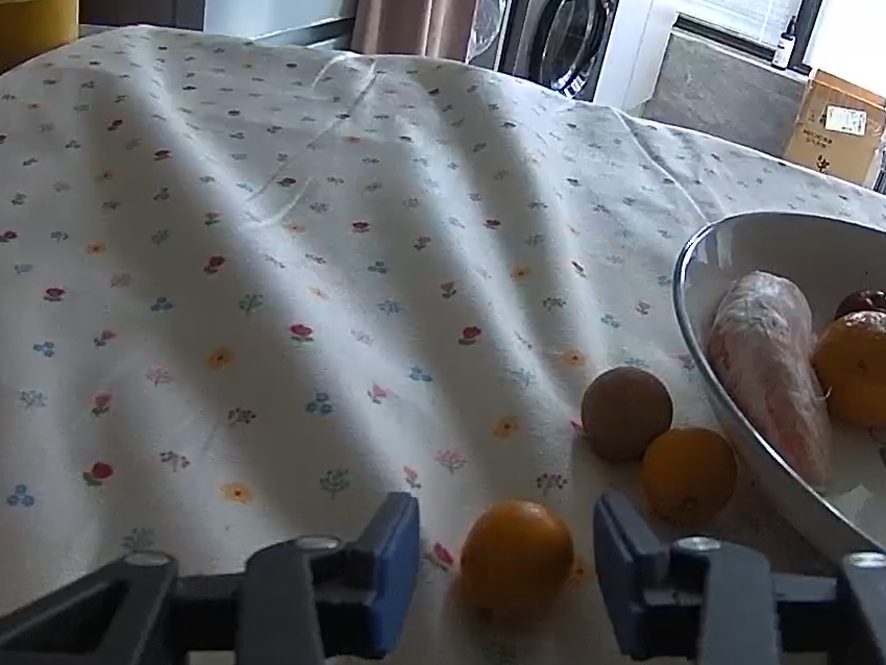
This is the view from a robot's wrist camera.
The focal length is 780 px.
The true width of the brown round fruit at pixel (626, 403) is 0.026 m.
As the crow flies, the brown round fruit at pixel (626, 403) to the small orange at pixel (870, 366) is 0.087 m.
